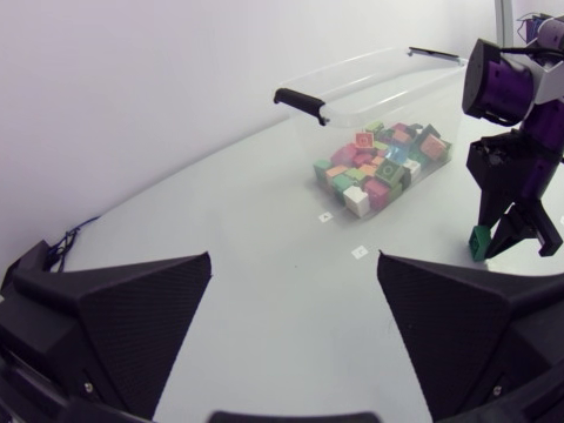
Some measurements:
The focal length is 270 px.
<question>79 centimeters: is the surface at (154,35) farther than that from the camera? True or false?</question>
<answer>False</answer>
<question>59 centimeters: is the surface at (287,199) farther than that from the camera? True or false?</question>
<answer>False</answer>
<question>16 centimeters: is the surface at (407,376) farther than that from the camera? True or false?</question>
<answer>True</answer>
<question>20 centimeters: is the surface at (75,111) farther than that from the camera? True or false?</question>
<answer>True</answer>
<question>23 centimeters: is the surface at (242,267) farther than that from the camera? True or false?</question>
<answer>True</answer>
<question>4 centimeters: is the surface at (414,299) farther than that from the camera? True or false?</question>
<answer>True</answer>
